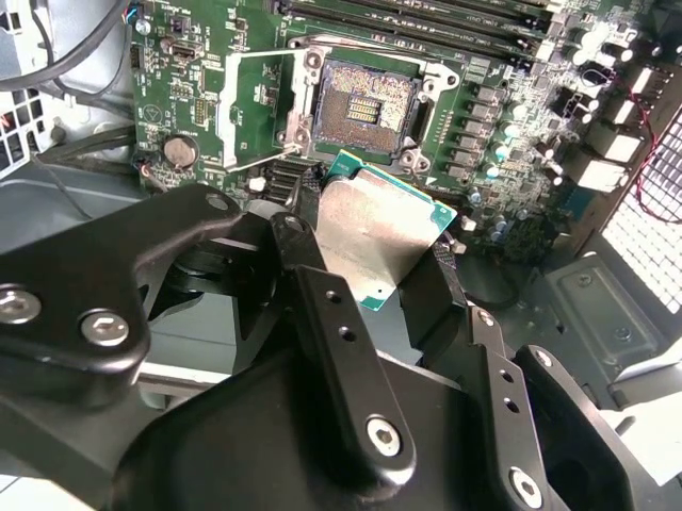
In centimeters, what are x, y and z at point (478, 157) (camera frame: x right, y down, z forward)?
(9.3, -6.4, 27.9)

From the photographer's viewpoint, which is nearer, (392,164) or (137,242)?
(137,242)

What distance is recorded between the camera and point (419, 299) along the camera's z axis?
14.0 centimetres

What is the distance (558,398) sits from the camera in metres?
0.100

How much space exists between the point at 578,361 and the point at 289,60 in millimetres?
237

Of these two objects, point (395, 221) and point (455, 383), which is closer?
point (455, 383)

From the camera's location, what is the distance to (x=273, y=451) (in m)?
0.061

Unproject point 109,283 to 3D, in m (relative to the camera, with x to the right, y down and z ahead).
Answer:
(-0.039, 0.005, 0.071)

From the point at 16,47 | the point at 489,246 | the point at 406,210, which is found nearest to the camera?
the point at 406,210

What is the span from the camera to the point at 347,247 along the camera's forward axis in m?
0.143

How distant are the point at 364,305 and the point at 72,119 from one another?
0.853 ft

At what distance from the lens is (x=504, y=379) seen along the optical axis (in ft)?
0.311

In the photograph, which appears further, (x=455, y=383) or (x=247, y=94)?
(x=247, y=94)

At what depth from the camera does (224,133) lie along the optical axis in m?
0.275

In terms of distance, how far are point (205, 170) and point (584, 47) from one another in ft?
0.807

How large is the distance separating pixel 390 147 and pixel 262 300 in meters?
0.193

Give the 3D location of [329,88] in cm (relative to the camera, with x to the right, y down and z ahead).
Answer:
(-0.6, -9.9, 25.4)

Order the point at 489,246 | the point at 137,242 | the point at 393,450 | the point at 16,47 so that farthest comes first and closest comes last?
the point at 489,246, the point at 16,47, the point at 137,242, the point at 393,450

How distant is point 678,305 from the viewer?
8.10 inches

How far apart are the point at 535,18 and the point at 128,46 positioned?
23.5 centimetres

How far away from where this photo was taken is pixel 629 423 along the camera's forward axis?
0.659 ft

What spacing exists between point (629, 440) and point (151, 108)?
1.076 feet

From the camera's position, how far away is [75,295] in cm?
6.6
